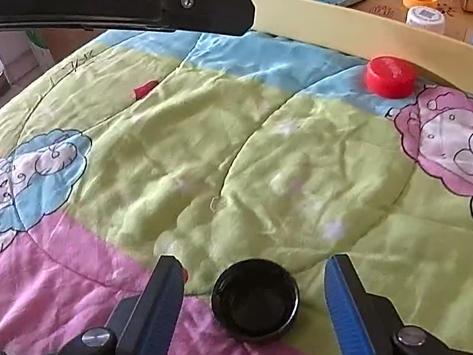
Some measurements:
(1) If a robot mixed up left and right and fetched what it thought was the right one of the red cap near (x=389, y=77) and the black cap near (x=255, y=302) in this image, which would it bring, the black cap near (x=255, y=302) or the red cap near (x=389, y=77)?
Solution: the black cap
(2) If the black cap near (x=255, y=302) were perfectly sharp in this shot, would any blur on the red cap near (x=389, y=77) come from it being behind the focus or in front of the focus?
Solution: behind the focus
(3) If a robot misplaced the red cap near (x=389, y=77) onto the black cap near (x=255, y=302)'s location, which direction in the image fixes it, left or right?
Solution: right
